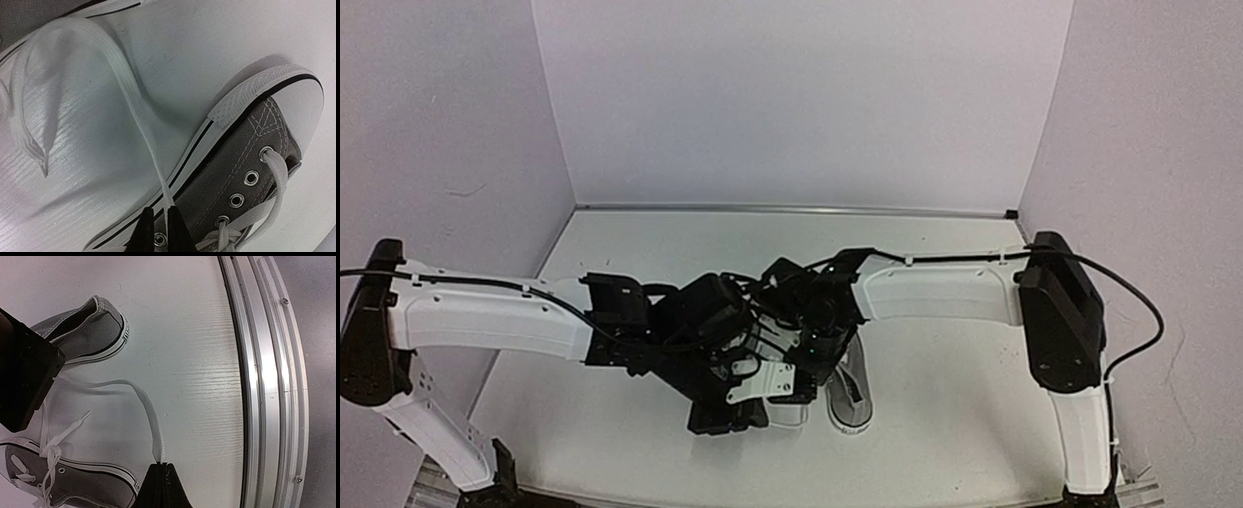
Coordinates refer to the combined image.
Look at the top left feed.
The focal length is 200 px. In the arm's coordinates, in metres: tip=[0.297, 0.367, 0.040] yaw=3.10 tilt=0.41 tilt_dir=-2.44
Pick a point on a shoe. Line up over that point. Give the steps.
Shoe: pixel (254, 164)
Going straight down, the gripper lands at: (146, 175)
Error right in the picture ≈ 0.052 m
Error up in the picture ≈ 0.018 m
Picture right, in the arm's axes = (cos(yaw), sin(yaw)) = (cos(3.10), sin(3.10)) = (-0.999, 0.042)
Picture up, in the arm's axes = (-sin(yaw), cos(yaw)) = (-0.042, -0.999)
Move = error right * picture right + error up * picture up = 0.052 * (-0.999, 0.042) + 0.018 * (-0.042, -0.999) = (-0.053, -0.016) m
Goal = tip + move = (0.297, 0.367) + (-0.053, -0.016) = (0.244, 0.351) m
Distance to move = sqrt((-0.053)^2 + (-0.016)^2) = 0.055 m
Lined up to begin with (within 0.02 m)? 0.055 >= 0.02, so no
